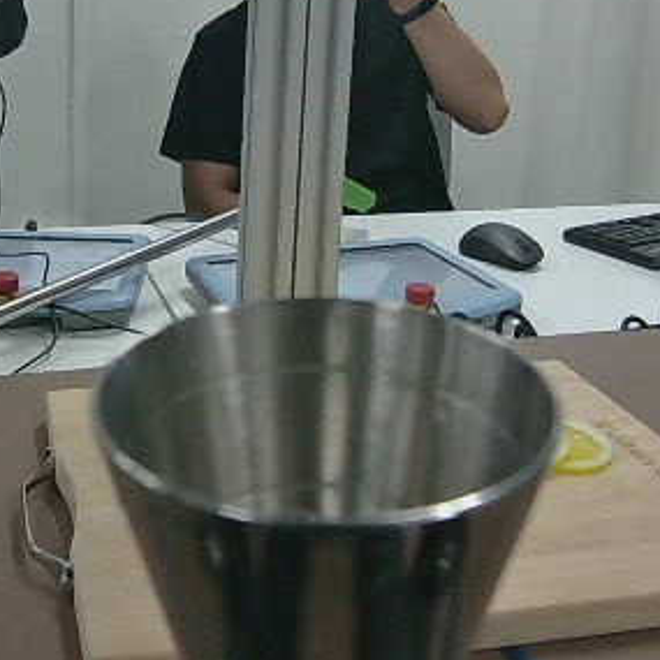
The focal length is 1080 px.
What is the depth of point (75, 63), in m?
2.578
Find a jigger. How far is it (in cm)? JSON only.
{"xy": [327, 464], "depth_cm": 13.5}
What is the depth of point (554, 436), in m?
0.103
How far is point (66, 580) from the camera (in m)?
0.457
